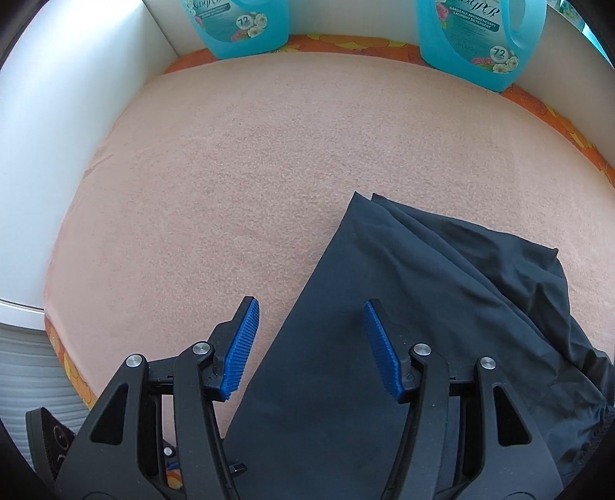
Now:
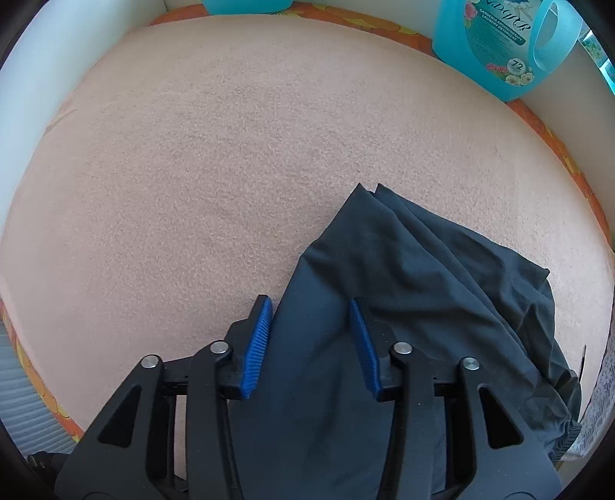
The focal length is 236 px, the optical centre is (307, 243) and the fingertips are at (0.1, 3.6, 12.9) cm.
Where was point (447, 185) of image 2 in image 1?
[441, 185]
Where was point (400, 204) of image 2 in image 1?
[395, 208]
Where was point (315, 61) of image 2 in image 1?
[313, 93]
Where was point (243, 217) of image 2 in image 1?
[267, 235]
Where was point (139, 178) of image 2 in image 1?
[180, 211]
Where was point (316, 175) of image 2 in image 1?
[323, 194]
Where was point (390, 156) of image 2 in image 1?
[385, 168]
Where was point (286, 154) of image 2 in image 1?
[297, 180]
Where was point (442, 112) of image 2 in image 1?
[433, 117]
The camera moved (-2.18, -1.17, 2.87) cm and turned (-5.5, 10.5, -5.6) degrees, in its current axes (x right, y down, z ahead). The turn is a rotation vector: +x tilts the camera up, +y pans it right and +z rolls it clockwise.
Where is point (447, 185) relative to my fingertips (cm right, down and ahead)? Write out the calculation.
Match in image 1: (441, 185)
Lens distortion: large, but it has little effect on this depth
Corrected for the turn = (441, 185) rotated by (5.5, -10.5, 5.6) degrees = (397, 177)
Disparity in x = 397 - 447 = -50 px
Pixels from centre = 397 - 307 = 90 px
Depth = (focal length × move right - pixels from centre × move ahead) / disparity = (236 × (-2.18) - 90 × 2.87) / (-50) = (-514.48 - 258.3) / (-50) = -772.78 / (-50) = 15.5 cm
Right of the camera ≈ 10.8 cm
Down from the camera ≈ -4.5 cm
Offset = (right, down, depth) - fingertips = (10.8, -4.5, 15.5) - (0.1, 3.6, 12.9) = (10.7, -8.1, 2.6) cm
Between the fingers? no
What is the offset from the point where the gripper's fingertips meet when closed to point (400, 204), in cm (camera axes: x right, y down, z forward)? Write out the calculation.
Match in image 1: (395, 208)
Lens distortion: small
Corrected for the turn = (395, 208) rotated by (5.5, -10.5, 5.6) degrees = (353, 193)
Disparity in x = 353 - 400 = -47 px
Pixels from centre = 353 - 307 = 46 px
Depth = (focal length × move right - pixels from centre × move ahead) / disparity = (236 × (-2.18) - 46 × 2.87) / (-47) = (-514.48 - 132.02) / (-47) = -646.5 / (-47) = 13.8 cm
Right of the camera ≈ 5.8 cm
Down from the camera ≈ -2.4 cm
Offset = (right, down, depth) - fingertips = (5.8, -2.4, 13.8) - (0.1, 3.6, 12.9) = (5.7, -6.0, 0.9) cm
Between the fingers? no
